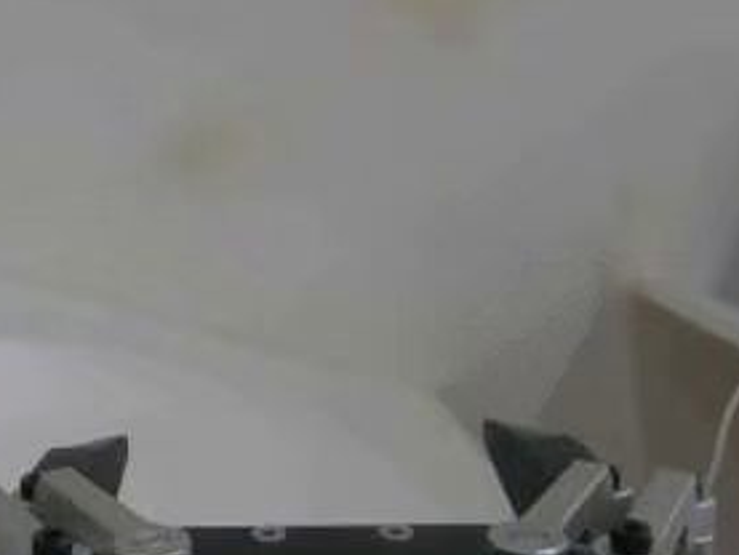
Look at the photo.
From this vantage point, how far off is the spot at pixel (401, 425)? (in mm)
693 mm

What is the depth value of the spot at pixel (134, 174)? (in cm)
69.8 cm

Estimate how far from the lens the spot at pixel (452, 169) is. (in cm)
77.1 cm

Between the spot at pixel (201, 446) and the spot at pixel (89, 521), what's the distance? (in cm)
33.9 cm

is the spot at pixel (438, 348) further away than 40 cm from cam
yes

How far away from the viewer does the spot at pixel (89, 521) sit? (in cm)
15.7 cm

